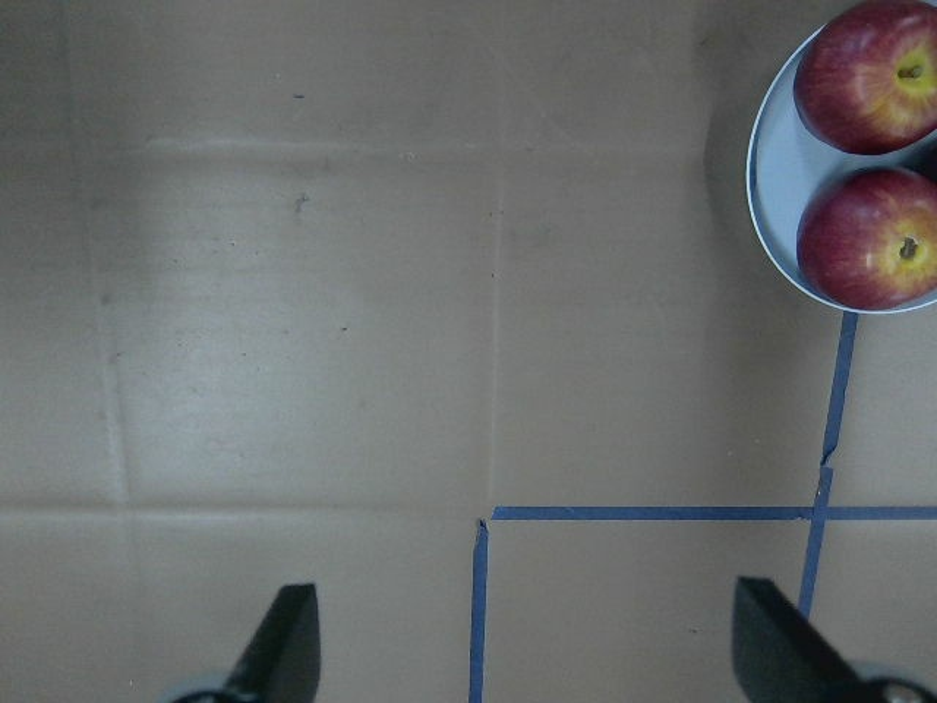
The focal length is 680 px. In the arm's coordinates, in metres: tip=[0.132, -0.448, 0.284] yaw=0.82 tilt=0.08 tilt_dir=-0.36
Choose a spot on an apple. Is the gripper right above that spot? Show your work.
Apple: pixel (867, 233)
Where the gripper would land: (479, 364)
Offset right in the image ≈ 0.207 m
Offset up in the image ≈ 0.078 m
Image right, in the arm's axes = (cos(yaw), sin(yaw)) = (cos(0.82), sin(0.82)) = (0.682, 0.731)
Image up, in the arm's axes = (-sin(yaw), cos(yaw)) = (-0.731, 0.682)
Move = offset right * image right + offset up * image up = 0.207 * (0.682, 0.731) + 0.078 * (-0.731, 0.682) = (0.084, 0.205) m
New position = tip + move = (0.132, -0.448) + (0.084, 0.205) = (0.216, -0.243) m
Length of the move = sqrt(0.084^2 + 0.205^2) = 0.222 m
Lined up (within 0.02 m)? 0.222 >= 0.02, so no
